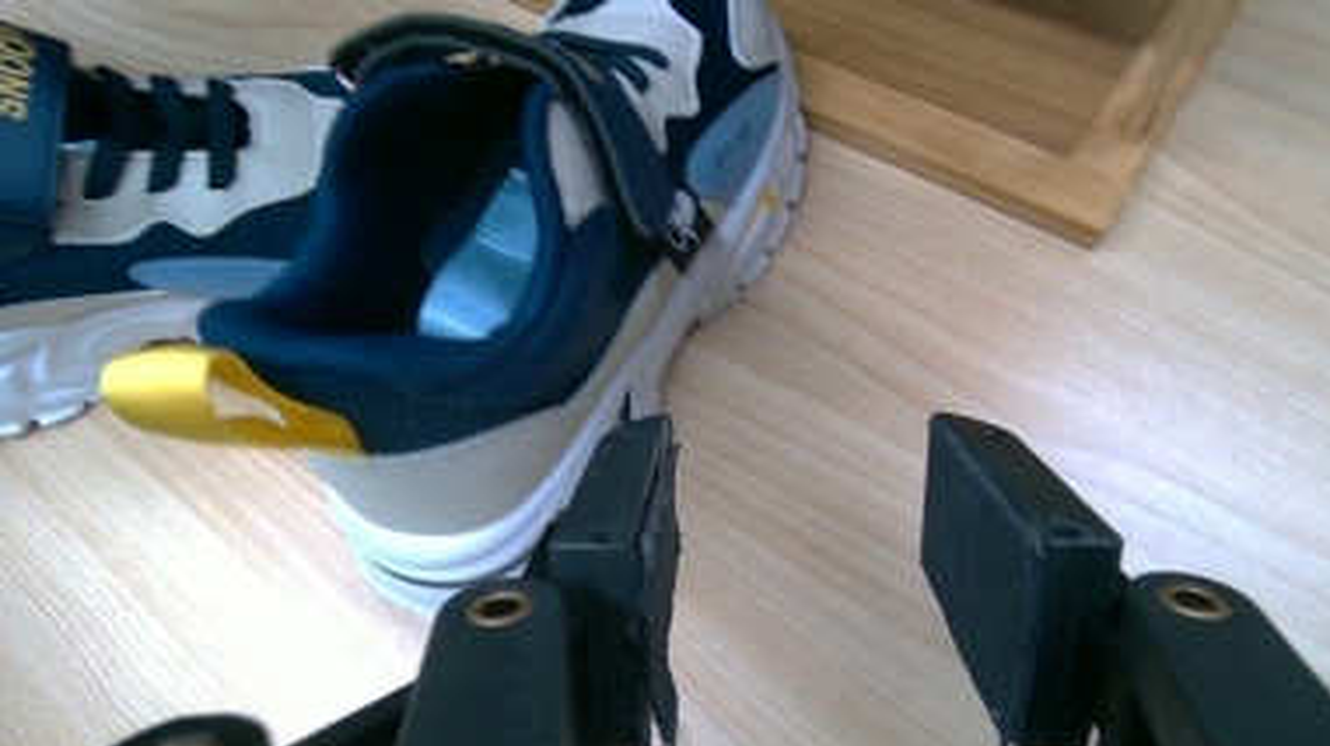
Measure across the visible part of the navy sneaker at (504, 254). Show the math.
True size ≈ 9.6 cm
Edges: (336, 132), (662, 369)
Size in pixels = √((662 − 336)² + (369 − 132)²) = 403 px
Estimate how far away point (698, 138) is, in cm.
20.5
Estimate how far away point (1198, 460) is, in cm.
20.6
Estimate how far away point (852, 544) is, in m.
0.210
